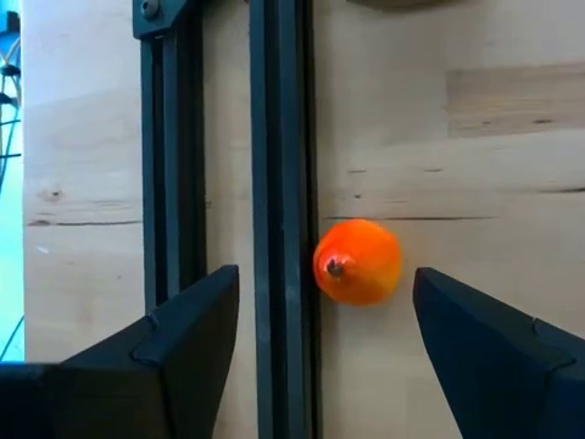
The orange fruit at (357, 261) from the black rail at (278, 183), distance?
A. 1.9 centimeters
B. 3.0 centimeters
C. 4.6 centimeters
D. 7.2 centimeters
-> C.
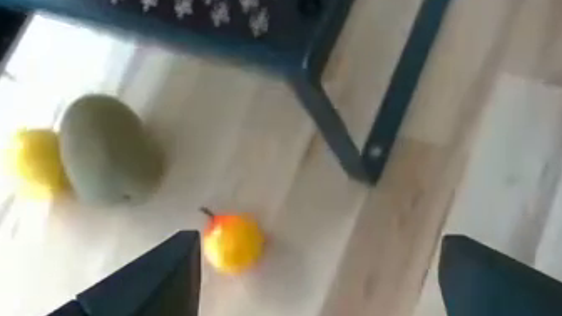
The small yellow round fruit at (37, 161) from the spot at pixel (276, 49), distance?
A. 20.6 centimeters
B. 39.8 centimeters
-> A.
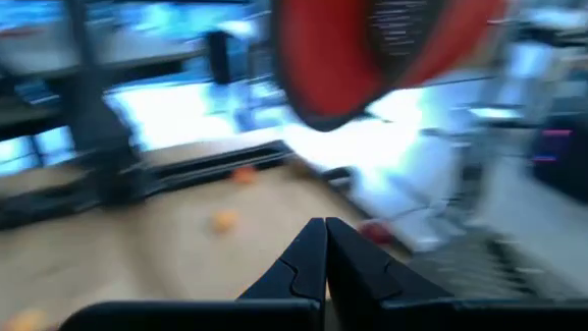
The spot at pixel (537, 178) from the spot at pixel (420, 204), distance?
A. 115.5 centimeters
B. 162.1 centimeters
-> A.
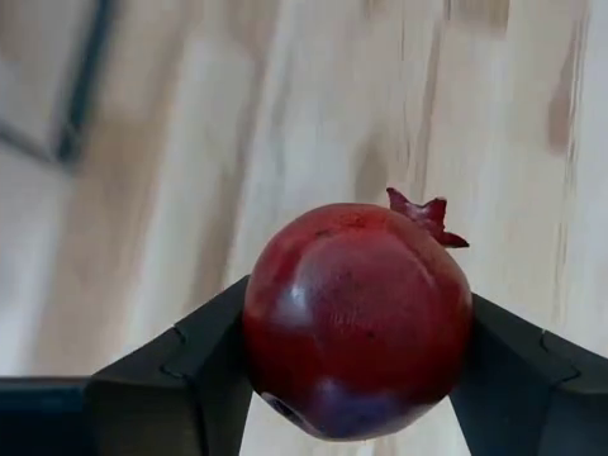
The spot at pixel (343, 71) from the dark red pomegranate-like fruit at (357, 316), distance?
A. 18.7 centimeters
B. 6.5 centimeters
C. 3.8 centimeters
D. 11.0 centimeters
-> A.
